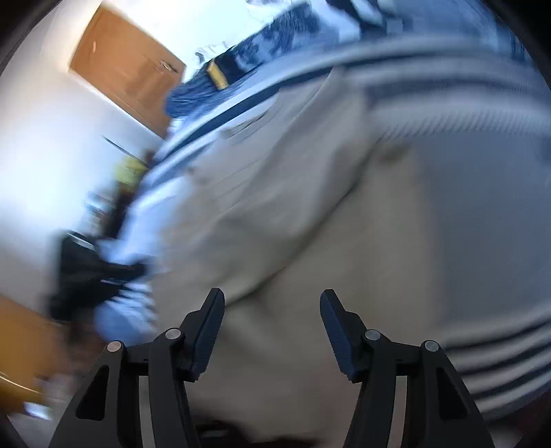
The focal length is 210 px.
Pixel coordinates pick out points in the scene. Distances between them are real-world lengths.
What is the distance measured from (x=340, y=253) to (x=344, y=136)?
153 millimetres

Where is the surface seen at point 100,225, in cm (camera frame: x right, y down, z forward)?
(-127.2, -8.9, 119.7)

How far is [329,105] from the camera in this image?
0.28m

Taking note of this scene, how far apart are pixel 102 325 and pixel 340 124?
2.825 ft

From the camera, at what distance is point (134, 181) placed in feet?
4.63

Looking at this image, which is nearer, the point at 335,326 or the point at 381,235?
the point at 335,326

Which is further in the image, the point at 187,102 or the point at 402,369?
the point at 187,102

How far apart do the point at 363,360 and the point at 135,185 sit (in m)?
1.83

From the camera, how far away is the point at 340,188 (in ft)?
0.72

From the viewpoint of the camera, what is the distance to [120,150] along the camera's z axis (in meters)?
1.72

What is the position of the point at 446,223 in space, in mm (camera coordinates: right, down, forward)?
(174, -14, 158)

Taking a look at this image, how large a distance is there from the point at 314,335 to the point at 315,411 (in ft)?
0.25

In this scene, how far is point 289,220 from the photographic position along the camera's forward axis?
247 mm

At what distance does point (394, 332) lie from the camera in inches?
5.81

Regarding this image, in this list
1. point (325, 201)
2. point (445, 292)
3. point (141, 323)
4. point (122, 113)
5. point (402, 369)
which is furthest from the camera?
point (122, 113)

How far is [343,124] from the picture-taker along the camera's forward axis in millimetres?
246

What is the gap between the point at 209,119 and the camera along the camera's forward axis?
682mm
